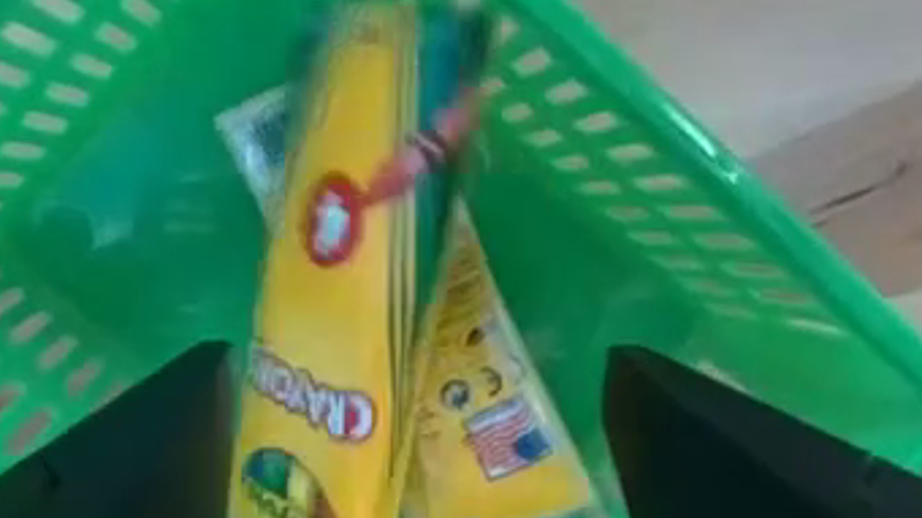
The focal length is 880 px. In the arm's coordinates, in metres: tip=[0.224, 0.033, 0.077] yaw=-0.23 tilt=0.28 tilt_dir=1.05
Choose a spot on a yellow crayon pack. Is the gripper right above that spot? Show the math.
Yellow crayon pack: at (356, 242)
Where the gripper would land: (389, 350)
Offset right in the image ~ -0.005 m
Offset up in the image ~ 0.016 m
Image right, in the arm's axes = (cos(yaw), sin(yaw)) = (cos(-0.23), sin(-0.23)) = (0.974, -0.228)
Image up, in the arm's axes = (-sin(yaw), cos(yaw)) = (0.228, 0.974)
Move = offset right * image right + offset up * image up = -0.005 * (0.974, -0.228) + 0.016 * (0.228, 0.974) = (-0.001, 0.017) m
Goal = tip + move = (0.224, 0.033) + (-0.001, 0.017) = (0.223, 0.050) m
Length of the move = sqrt((-0.001)**2 + 0.017**2) = 0.017 m
Lined up (within 0.02 m)? 0.017 < 0.02, so yes
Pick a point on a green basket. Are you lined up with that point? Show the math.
Green basket: at (6, 250)
Where the gripper would land: (389, 350)
Offset right in the image ~ -0.071 m
Offset up in the image ~ 0.011 m
Image right, in the arm's axes = (cos(yaw), sin(yaw)) = (cos(-0.23), sin(-0.23)) = (0.974, -0.228)
Image up, in the arm's axes = (-sin(yaw), cos(yaw)) = (0.228, 0.974)
Move = offset right * image right + offset up * image up = -0.071 * (0.974, -0.228) + 0.011 * (0.228, 0.974) = (-0.067, 0.027) m
Goal = tip + move = (0.224, 0.033) + (-0.067, 0.027) = (0.157, 0.060) m
Length of the move = sqrt((-0.067)**2 + 0.027**2) = 0.072 m
Lined up (within 0.02 m)? 0.072 >= 0.02, so no
